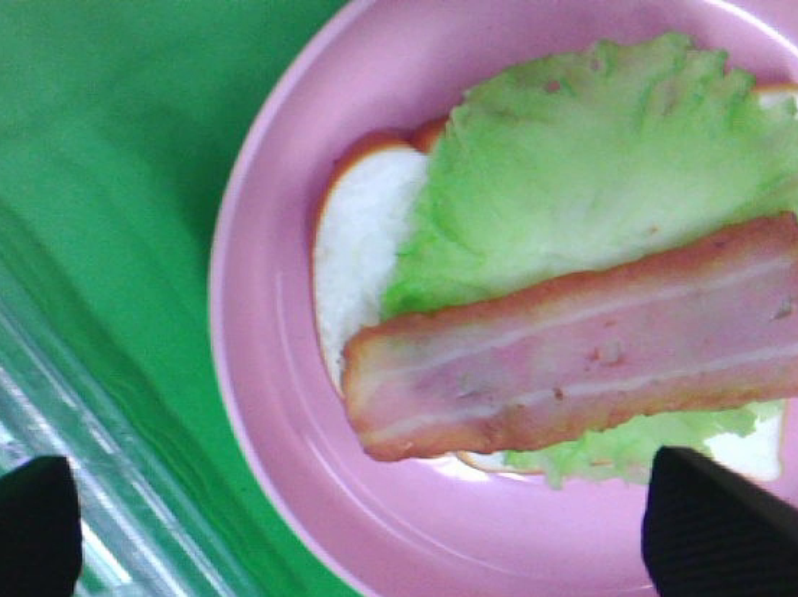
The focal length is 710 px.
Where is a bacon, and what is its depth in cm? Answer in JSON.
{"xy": [595, 354], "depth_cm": 18.6}
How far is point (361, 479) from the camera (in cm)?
22.3
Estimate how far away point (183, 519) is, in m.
0.244
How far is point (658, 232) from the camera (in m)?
0.185
